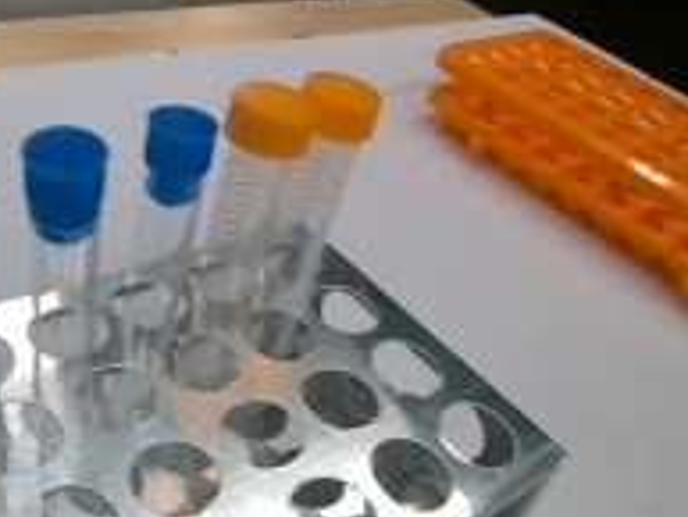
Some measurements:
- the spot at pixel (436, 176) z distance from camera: 43.9 cm
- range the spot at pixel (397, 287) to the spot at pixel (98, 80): 20.8 cm
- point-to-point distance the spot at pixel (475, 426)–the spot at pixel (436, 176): 25.5 cm
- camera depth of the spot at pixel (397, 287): 35.0 cm
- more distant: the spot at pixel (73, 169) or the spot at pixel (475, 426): the spot at pixel (475, 426)
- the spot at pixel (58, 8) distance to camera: 194.1 cm
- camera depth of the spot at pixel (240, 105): 17.5 cm
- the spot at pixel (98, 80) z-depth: 41.8 cm
